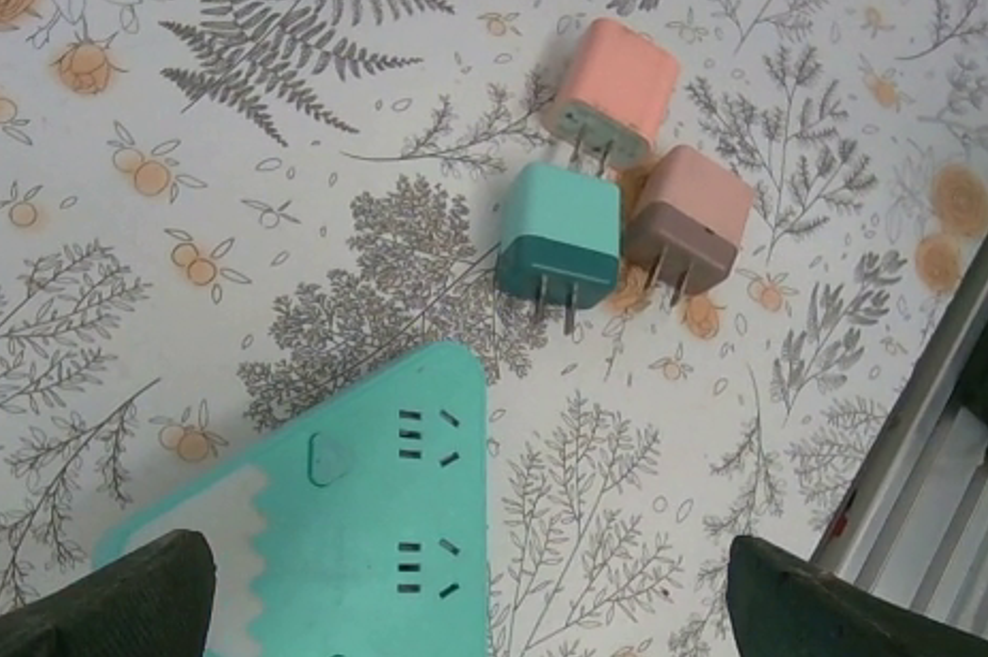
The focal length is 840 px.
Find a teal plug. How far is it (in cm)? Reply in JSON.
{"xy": [560, 229], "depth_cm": 30.6}
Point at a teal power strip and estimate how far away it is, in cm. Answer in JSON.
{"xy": [346, 523], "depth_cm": 25.1}
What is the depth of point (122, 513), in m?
0.27
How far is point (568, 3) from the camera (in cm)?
35.9
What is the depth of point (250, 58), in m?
0.31
